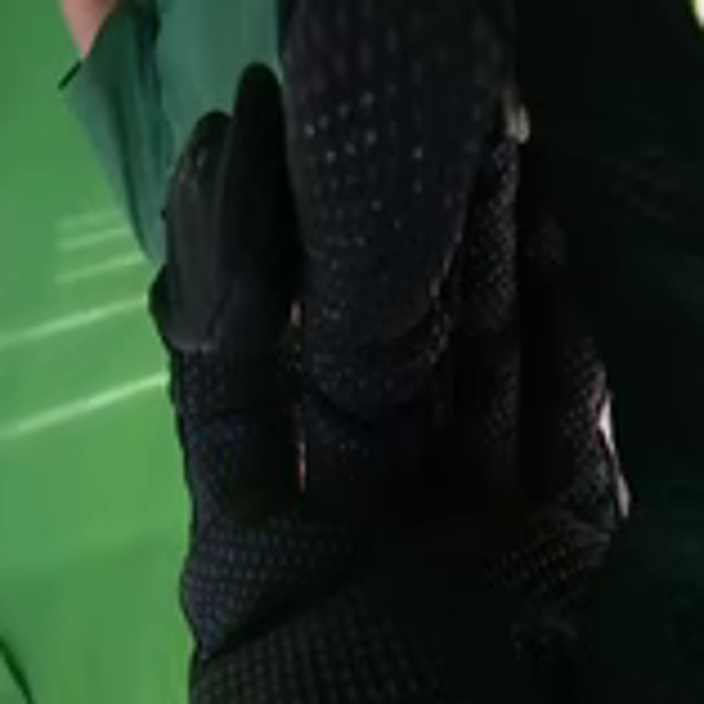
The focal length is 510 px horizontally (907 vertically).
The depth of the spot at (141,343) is 114.7cm.
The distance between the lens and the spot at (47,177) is 105.6cm.
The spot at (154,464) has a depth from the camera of 118.8cm.
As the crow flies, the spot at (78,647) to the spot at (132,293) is 46.5cm.
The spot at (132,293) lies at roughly 112.8cm from the camera.
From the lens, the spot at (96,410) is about 114.0cm away.
